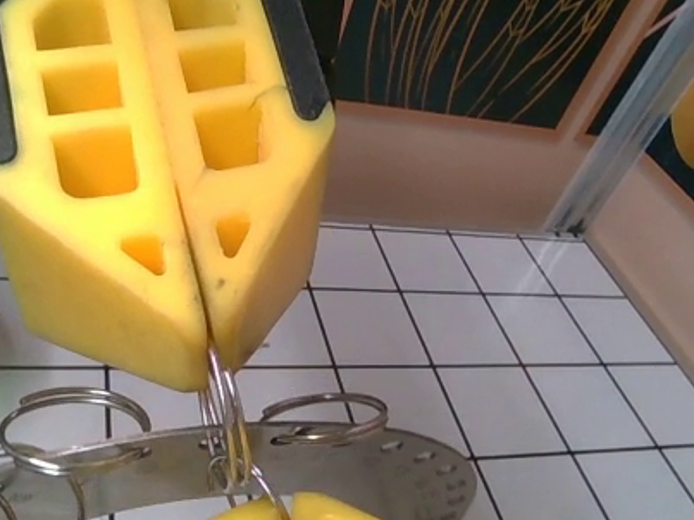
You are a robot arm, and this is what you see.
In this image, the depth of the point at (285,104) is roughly 9.9 cm.
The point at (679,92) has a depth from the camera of 84.6 cm.
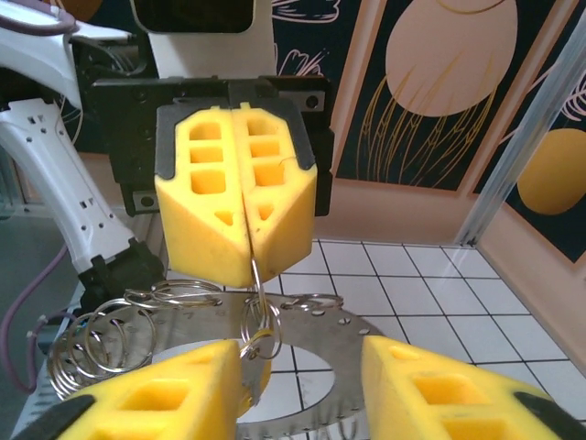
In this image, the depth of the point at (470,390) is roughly 6.7 cm.
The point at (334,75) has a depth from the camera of 65.7 cm.
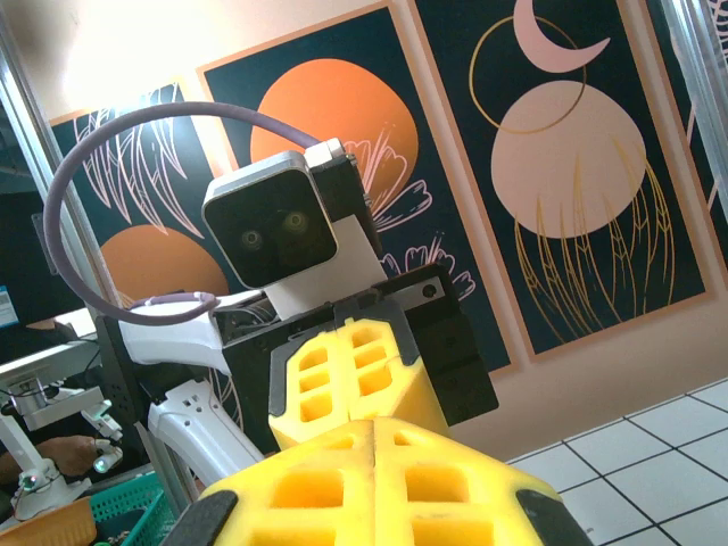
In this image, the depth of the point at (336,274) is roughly 23.6 cm.
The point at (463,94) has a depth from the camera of 70.9 cm.
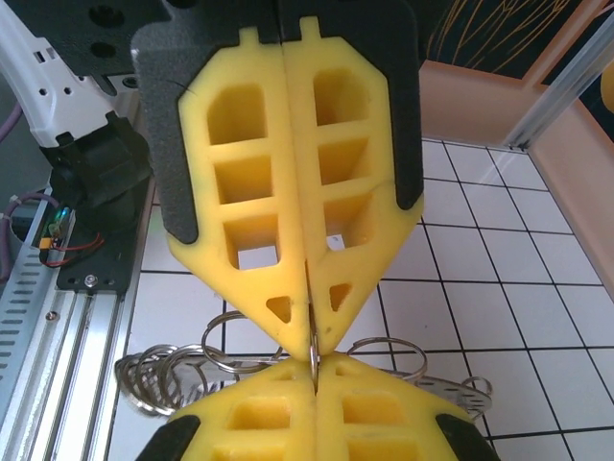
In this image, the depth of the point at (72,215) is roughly 45.8 cm.
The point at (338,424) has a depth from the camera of 6.1 cm.
